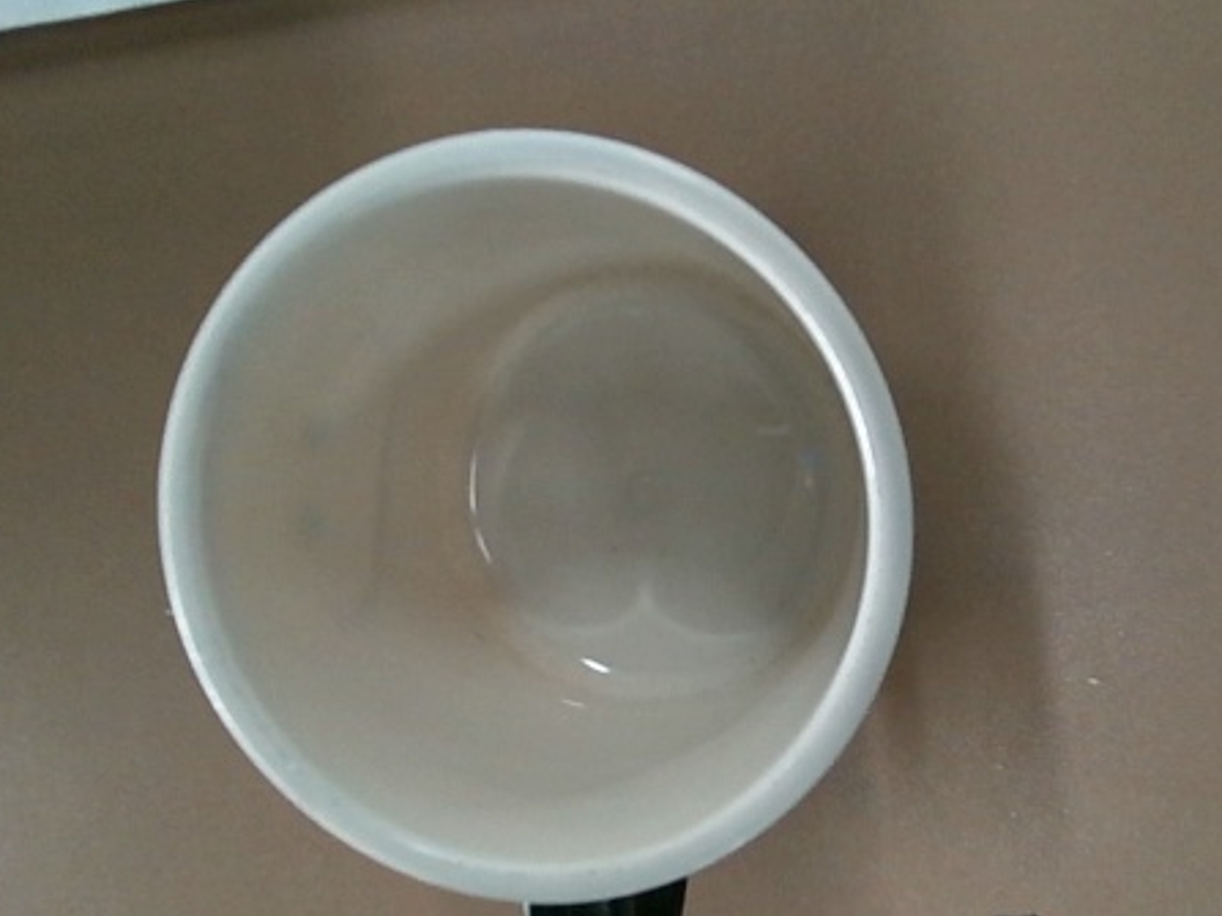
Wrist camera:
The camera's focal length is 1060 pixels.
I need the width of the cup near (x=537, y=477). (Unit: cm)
9.7 centimeters
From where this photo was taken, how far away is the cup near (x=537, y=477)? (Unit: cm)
21.6 centimeters
